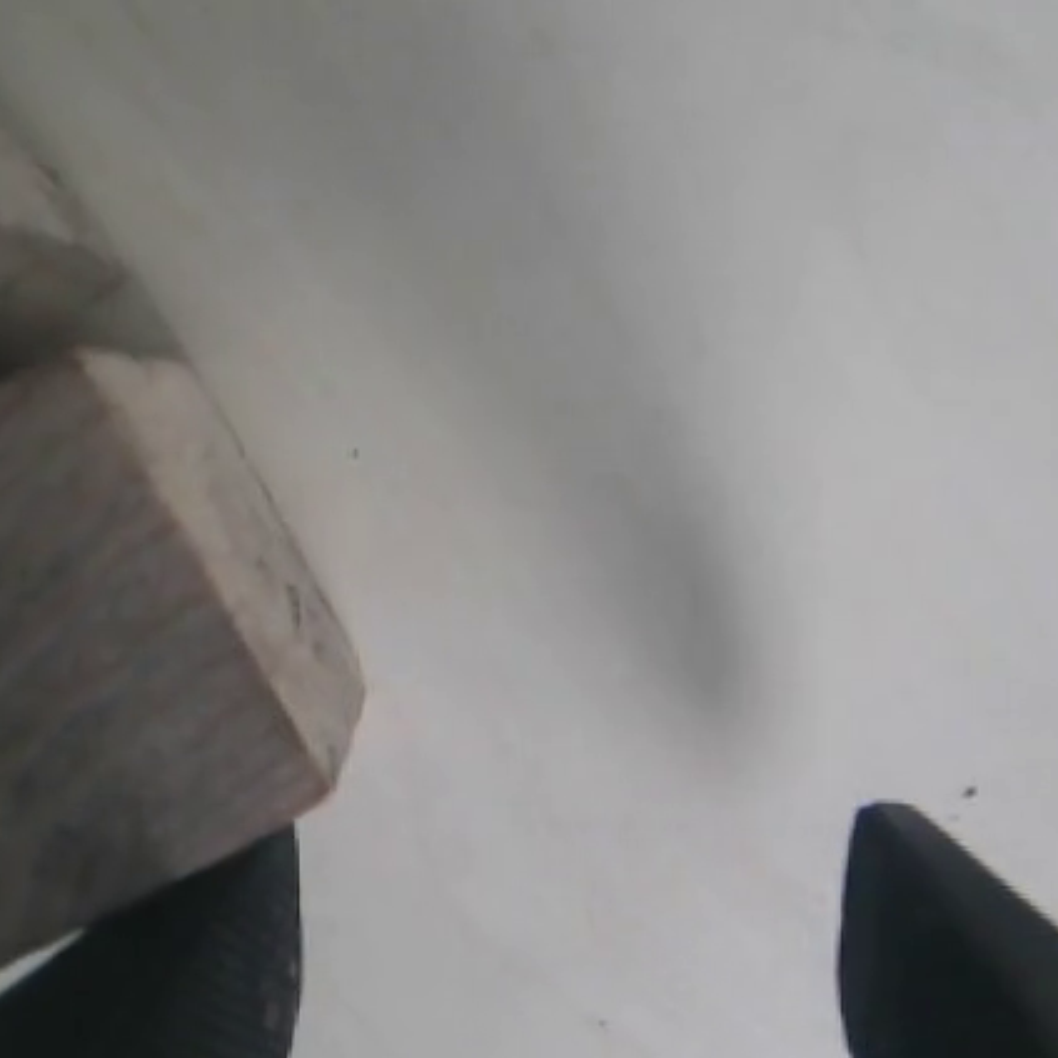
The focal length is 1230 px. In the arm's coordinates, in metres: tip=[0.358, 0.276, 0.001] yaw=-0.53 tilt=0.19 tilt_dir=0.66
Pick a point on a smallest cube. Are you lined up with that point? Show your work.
Smallest cube: pixel (11, 674)
Spot straight below the gripper: (565, 813)
Error right in the picture: about -0.046 m
Error up in the picture: about 0.027 m
Picture right, in the arm's axes = (cos(yaw), sin(yaw)) = (cos(-0.53), sin(-0.53)) = (0.863, -0.506)
Picture up, in the arm's axes = (-sin(yaw), cos(yaw)) = (0.506, 0.863)
Move = error right * picture right + error up * picture up = -0.046 * (0.863, -0.506) + 0.027 * (0.506, 0.863) = (-0.026, 0.047) m
New position = tip + move = (0.358, 0.276) + (-0.026, 0.047) = (0.332, 0.323) m
Length of the move = sqrt((-0.026)^2 + 0.047^2) = 0.054 m
Lined up (within 0.02 m)? 0.054 >= 0.02, so no
